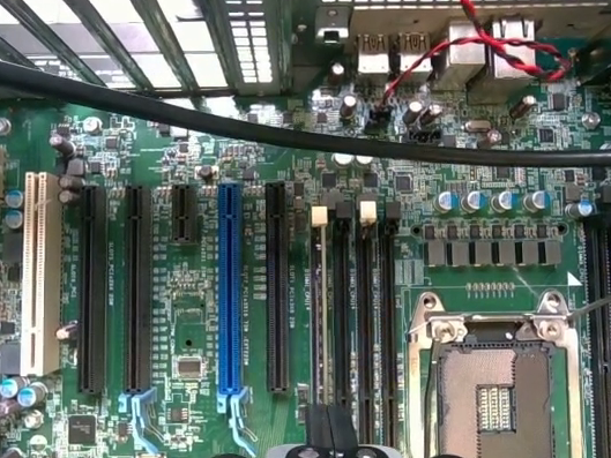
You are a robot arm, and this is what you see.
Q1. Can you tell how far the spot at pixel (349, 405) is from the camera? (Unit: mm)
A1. 196

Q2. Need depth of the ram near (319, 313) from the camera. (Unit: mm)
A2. 200

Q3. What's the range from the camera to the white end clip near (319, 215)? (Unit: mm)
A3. 186

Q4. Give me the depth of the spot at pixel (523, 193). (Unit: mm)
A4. 209

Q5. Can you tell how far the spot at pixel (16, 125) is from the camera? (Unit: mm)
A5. 206

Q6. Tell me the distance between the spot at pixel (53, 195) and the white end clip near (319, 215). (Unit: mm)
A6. 115

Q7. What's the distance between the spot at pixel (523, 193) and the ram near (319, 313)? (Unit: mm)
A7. 108

